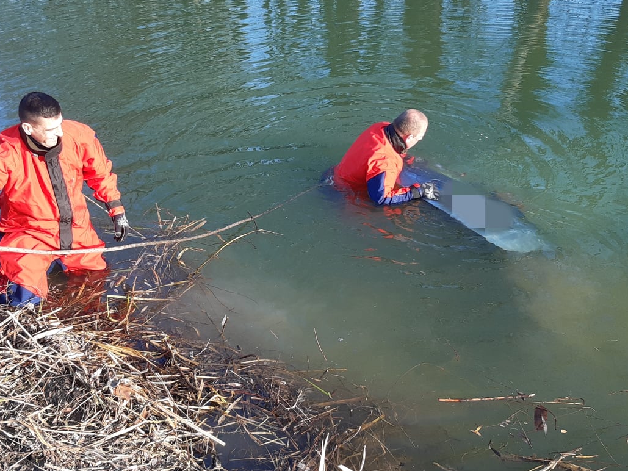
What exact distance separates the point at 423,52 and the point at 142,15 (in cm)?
442

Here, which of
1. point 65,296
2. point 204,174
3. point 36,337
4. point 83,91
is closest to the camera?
point 36,337

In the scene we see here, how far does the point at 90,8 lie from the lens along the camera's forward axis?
1068cm

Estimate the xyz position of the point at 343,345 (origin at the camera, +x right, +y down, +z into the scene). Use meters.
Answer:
(0.20, 0.77, 4.97)

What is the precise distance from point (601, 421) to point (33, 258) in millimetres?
3858

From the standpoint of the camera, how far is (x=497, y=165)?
279 inches

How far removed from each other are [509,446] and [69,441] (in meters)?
2.47

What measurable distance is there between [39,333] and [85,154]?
4.54 ft

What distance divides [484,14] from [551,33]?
1.10 metres

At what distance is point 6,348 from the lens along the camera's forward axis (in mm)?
3865

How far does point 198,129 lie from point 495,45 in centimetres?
442

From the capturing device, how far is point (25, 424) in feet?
11.2

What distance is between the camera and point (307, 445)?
4004mm

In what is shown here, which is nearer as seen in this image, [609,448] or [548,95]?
[609,448]

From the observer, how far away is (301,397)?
4385 mm

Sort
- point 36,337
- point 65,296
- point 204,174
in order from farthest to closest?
point 204,174, point 65,296, point 36,337

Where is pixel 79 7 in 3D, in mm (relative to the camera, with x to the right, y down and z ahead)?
(-3814, -3704, 10720)

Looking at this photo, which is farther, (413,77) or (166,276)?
(413,77)

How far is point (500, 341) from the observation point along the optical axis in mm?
4996

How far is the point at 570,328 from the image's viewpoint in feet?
16.8

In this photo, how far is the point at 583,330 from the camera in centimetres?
510

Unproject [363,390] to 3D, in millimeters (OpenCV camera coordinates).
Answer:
(311, 994, 4564)

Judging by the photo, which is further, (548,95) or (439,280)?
(548,95)
